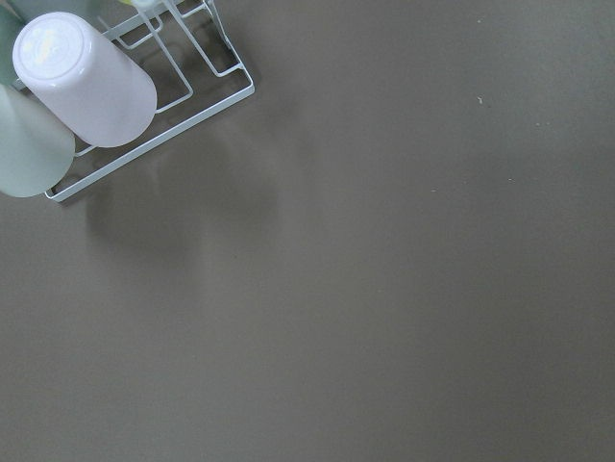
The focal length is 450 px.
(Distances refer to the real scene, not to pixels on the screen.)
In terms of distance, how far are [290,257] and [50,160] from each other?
8.51 inches

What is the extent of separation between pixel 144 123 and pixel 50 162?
0.08m

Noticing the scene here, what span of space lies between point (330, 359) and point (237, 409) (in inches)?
3.75

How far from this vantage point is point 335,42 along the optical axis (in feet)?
1.52

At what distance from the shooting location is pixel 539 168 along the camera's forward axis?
435 millimetres

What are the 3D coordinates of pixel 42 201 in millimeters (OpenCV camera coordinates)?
(-266, -32, 447)

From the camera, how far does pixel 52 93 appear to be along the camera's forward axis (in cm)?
29.5

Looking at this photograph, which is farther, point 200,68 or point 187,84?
point 200,68

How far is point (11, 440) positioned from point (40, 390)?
0.168ft

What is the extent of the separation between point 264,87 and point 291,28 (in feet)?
0.23

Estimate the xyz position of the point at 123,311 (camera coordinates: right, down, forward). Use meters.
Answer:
(-0.176, 0.074, 0.426)

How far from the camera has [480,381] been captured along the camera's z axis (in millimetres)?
404

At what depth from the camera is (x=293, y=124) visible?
0.45 meters

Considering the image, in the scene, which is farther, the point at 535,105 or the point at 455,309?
the point at 535,105

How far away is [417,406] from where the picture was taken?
40.3cm

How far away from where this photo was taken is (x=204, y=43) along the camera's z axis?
1.533 ft

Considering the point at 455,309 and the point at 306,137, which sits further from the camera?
the point at 306,137

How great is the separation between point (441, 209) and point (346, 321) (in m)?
0.14

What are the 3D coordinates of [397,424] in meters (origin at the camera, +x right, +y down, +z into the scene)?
(0.080, 0.171, 0.401)

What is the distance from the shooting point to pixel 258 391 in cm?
41.0

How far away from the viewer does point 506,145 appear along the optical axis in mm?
440
